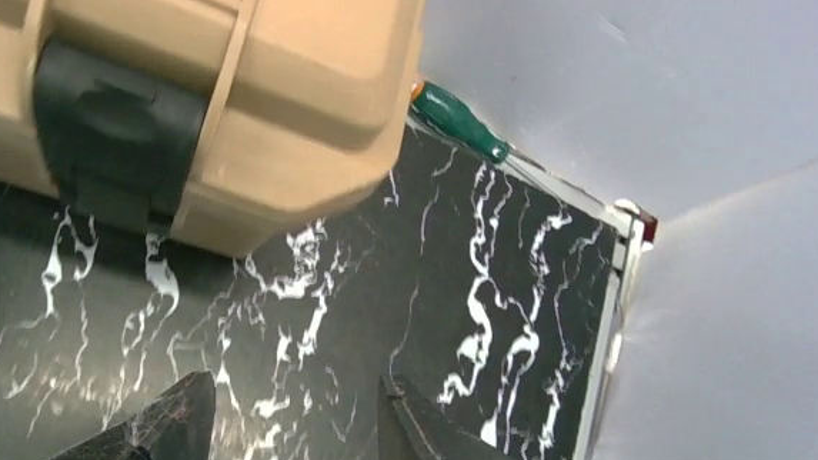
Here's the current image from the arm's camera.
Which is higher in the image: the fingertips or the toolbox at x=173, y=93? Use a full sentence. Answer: In the image, the toolbox at x=173, y=93 appears higher than the fingertips.
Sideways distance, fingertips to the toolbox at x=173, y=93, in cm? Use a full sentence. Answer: To line the gripper up with the toolbox at x=173, y=93, it needs to move 3.6 cm left.
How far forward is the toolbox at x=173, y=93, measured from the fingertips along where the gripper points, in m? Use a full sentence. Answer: Counting only the direction the gripper points, the toolbox at x=173, y=93 is ahead of the jaw tips by 0.089 m.
